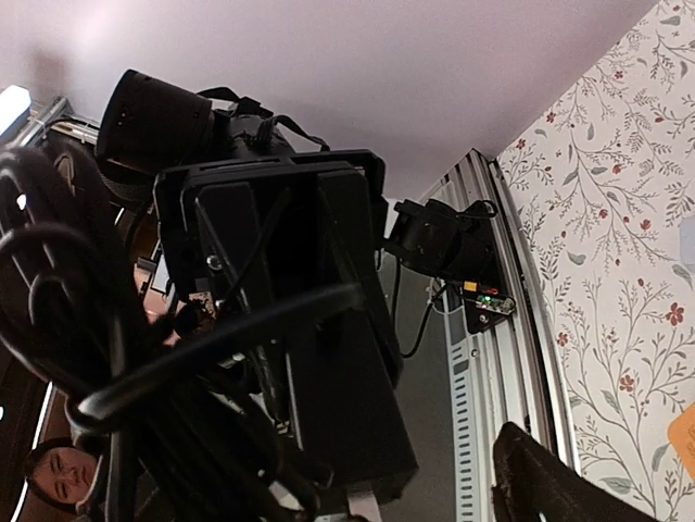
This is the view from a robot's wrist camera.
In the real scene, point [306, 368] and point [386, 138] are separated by 22.1 inches, point to point.
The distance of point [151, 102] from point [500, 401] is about 17.3 inches.
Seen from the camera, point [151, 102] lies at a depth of 6.7 inches.
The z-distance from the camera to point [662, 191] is 10.9 inches.
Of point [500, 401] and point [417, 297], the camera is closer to point [500, 401].
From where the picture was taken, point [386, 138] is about 23.8 inches away.
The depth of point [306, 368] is 4.0 inches.
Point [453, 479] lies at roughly 15.6 inches from the camera.
